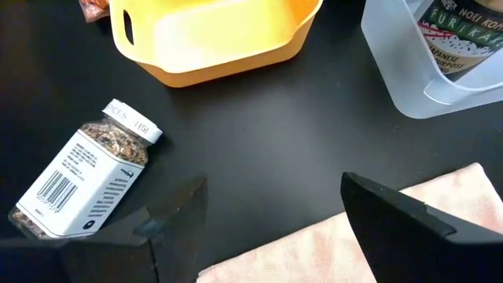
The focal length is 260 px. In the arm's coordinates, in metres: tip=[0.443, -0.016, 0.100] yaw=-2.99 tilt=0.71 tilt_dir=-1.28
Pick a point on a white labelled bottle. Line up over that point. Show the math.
White labelled bottle: pixel (82, 185)
Spot straight below the gripper: (280, 206)
Offset right in the image ~ -0.132 m
Offset up in the image ~ 0.011 m
Image right, in the arm's axes = (cos(yaw), sin(yaw)) = (cos(-2.99), sin(-2.99)) = (-0.989, -0.151)
Image up, in the arm's axes = (-sin(yaw), cos(yaw)) = (0.151, -0.989)
Move = offset right * image right + offset up * image up = -0.132 * (-0.989, -0.151) + 0.011 * (0.151, -0.989) = (0.132, 0.009) m
Target = tip + move = (0.443, -0.016) + (0.132, 0.009) = (0.575, -0.007) m
Distance to move = sqrt(0.132**2 + 0.009**2) = 0.132 m
Already lined up (within 0.02 m)? 0.132 >= 0.02, so no
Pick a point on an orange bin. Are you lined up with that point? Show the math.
Orange bin: pixel (212, 39)
Spot straight below the gripper: (280, 206)
Offset right in the image ~ -0.059 m
Offset up in the image ~ 0.155 m
Image right, in the arm's axes = (cos(yaw), sin(yaw)) = (cos(-2.99), sin(-2.99)) = (-0.989, -0.151)
Image up, in the arm's axes = (-sin(yaw), cos(yaw)) = (0.151, -0.989)
Move = offset right * image right + offset up * image up = -0.059 * (-0.989, -0.151) + 0.155 * (0.151, -0.989) = (0.082, -0.144) m
Target = tip + move = (0.443, -0.016) + (0.082, -0.144) = (0.525, -0.160) m
Distance to move = sqrt(0.082**2 + (-0.144)**2) = 0.166 m
Lined up (within 0.02 m)? 0.166 >= 0.02, so no
